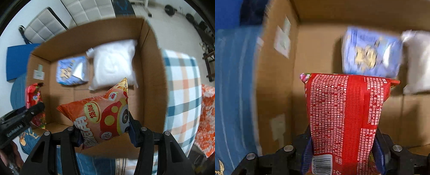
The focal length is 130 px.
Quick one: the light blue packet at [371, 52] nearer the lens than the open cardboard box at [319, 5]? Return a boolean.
False
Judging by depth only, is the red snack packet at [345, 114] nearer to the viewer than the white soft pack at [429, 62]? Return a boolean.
True
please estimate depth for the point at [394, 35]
Roughly 0.206 meters.
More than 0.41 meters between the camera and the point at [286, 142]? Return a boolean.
False
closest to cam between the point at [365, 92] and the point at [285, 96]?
Should be the point at [365, 92].
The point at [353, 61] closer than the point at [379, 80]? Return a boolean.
False
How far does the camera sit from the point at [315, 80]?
Roughly 0.085 meters.
